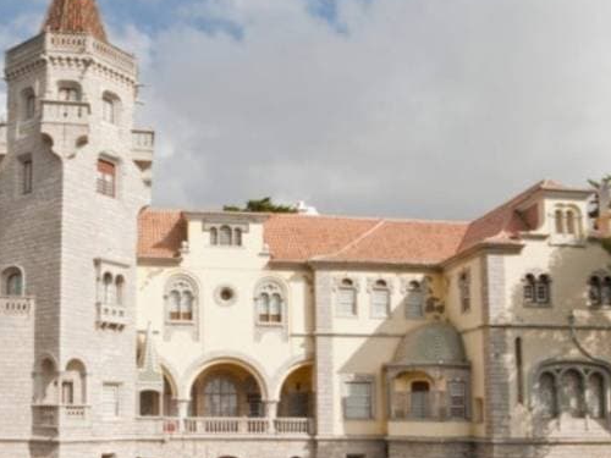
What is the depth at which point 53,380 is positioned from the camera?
2566cm

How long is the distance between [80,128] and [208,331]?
30.0ft

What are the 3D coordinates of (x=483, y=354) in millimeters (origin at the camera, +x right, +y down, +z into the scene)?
(6200, 4440, 28651)

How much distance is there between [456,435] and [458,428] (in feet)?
0.90

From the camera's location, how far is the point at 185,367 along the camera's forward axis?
30.6m

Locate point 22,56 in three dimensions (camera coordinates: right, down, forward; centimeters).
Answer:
(-1003, -607, 2869)

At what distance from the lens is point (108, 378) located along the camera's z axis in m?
26.9

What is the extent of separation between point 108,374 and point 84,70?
1054 cm

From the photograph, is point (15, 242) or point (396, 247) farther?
point (396, 247)

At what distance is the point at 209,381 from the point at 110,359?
6.40m

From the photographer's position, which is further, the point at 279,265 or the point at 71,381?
the point at 279,265

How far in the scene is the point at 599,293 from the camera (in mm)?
29542

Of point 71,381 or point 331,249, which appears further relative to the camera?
point 331,249

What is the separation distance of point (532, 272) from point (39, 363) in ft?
56.6

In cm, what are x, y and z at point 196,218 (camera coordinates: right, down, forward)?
(-428, -41, 3151)

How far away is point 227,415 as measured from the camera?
32417 millimetres

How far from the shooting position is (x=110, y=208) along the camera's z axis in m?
28.3

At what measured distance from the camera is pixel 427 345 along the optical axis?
3027 centimetres

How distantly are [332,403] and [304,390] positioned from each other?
3.10m

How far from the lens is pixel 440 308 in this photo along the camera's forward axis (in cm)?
3228

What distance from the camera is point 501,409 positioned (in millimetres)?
27771
